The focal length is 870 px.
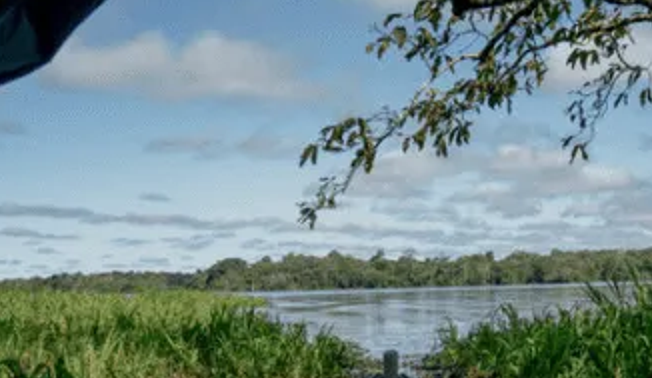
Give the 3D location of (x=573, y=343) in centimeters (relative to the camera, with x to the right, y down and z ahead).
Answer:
(197, 123, 680)

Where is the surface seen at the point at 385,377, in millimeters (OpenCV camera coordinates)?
(420, 1313, 6117)

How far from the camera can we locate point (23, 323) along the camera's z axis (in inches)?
319

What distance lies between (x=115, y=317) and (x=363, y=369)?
2689 millimetres

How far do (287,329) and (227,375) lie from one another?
9.08 feet

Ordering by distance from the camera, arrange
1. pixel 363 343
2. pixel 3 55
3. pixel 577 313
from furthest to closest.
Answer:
pixel 363 343, pixel 577 313, pixel 3 55

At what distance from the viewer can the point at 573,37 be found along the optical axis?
7.63 m

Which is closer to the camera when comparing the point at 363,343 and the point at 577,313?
the point at 577,313

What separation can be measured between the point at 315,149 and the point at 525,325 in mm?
3265

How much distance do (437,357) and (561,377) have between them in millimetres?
3905

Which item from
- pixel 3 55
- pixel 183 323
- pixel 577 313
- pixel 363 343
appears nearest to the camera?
pixel 3 55

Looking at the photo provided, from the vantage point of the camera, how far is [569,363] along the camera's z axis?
652 cm

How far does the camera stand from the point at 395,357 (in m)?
6.06

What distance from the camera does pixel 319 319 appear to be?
22833mm

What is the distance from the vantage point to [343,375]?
877cm

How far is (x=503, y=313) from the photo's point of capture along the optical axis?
9.41 metres

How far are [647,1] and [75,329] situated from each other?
19.5 feet

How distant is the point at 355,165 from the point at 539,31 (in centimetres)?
218

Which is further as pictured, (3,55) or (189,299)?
(189,299)

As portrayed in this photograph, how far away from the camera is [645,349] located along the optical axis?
18.9ft

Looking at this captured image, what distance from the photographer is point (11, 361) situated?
12.8 feet

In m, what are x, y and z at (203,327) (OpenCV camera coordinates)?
(-1.21, 1.37, 8.88)
